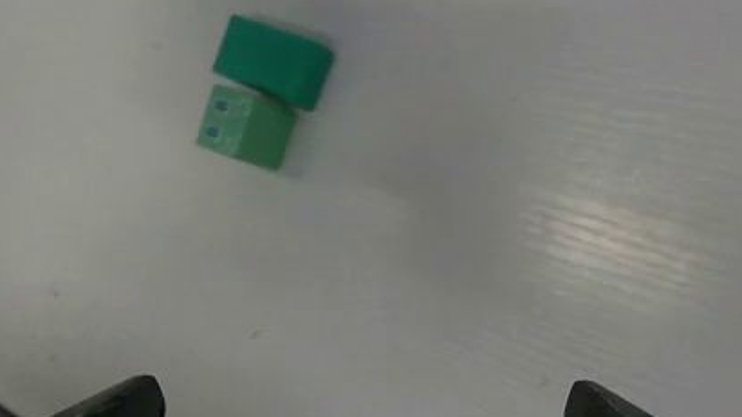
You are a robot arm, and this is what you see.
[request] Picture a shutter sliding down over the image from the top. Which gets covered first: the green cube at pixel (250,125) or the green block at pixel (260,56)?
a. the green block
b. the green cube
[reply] a. the green block
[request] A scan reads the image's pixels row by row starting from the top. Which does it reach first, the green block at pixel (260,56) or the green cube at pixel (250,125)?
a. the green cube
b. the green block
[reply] b. the green block
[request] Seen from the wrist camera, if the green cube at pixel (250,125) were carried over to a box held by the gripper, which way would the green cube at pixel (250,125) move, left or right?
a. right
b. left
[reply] a. right
